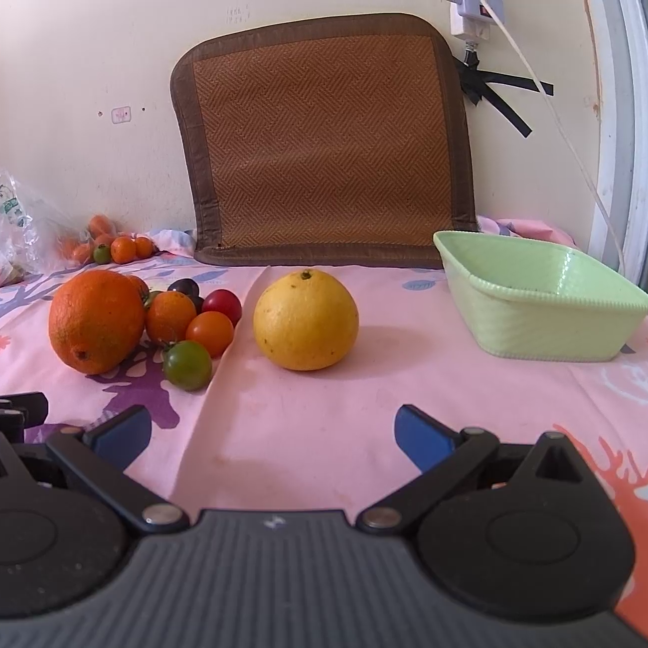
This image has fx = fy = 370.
> Pushing the big orange near (95, 322) in a straight line until it touches the yellow fruit near (306, 316): which way does the big orange near (95, 322) travel in the camera's view, left or right?
right
> If the robot pushed the big orange near (95, 322) sideways toward the red tomato near (226, 302), would it push to the left or right, as seen by the camera?
right
